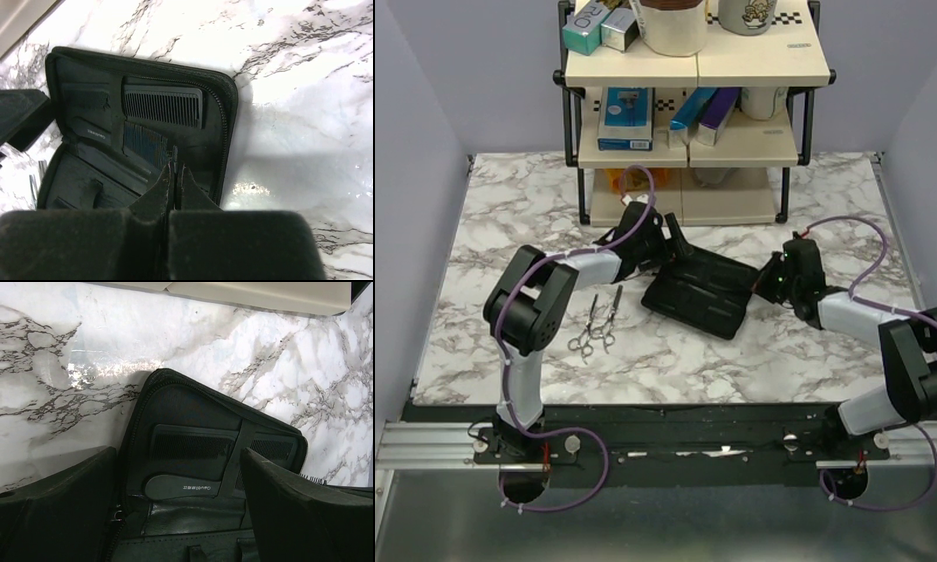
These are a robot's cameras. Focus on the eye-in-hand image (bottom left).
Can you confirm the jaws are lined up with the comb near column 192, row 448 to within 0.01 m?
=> no
